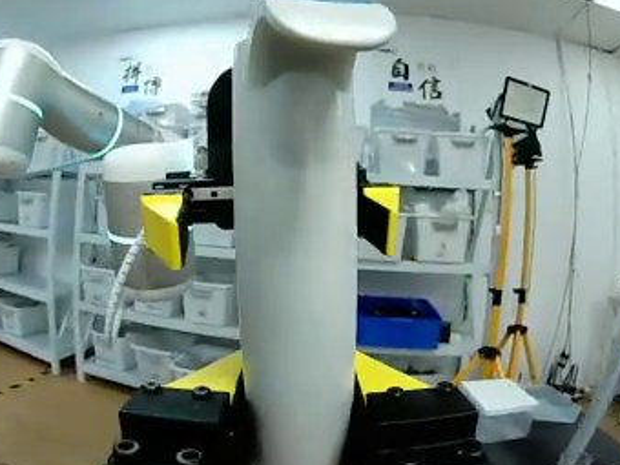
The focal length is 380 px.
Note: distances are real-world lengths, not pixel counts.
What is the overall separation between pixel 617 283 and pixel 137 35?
13.794 feet

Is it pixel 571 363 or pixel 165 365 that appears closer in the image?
pixel 165 365

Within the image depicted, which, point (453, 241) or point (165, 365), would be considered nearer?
point (453, 241)

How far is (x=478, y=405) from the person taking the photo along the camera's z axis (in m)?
0.534

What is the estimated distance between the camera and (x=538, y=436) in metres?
0.497

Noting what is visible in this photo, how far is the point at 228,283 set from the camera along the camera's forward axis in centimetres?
197.3

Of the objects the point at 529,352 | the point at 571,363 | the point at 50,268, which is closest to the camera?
the point at 529,352

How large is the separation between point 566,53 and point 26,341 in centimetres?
455.8

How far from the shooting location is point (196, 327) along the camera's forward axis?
1929 mm

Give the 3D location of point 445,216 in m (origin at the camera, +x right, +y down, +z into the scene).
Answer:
(0.626, -0.072, 1.698)

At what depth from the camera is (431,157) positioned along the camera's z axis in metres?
1.937

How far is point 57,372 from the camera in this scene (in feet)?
6.711

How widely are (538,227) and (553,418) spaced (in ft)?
6.834

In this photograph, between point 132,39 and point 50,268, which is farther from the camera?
point 132,39

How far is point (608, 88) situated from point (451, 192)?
1.819m

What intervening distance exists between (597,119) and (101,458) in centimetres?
370.6

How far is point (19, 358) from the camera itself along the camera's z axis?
209.5 centimetres

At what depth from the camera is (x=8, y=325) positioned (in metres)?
2.188

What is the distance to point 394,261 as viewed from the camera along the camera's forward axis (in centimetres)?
179.2

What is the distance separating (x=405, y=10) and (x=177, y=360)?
265.7 cm

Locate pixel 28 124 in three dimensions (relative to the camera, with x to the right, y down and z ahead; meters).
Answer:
(-0.370, -0.137, 0.392)

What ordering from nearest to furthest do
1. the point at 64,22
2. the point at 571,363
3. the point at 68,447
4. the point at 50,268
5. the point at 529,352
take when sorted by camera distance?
the point at 68,447 → the point at 529,352 → the point at 50,268 → the point at 571,363 → the point at 64,22

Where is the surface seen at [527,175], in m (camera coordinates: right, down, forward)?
(1.207, -0.300, 1.872)
